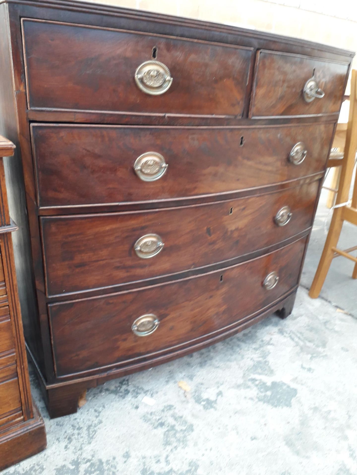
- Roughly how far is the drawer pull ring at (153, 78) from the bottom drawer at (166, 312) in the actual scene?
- 66 centimetres
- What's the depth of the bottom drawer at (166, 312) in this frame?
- 150 centimetres
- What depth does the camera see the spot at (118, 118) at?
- 122 centimetres
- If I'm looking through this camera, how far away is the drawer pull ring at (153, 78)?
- 122 centimetres
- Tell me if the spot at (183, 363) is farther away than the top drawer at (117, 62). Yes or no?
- yes
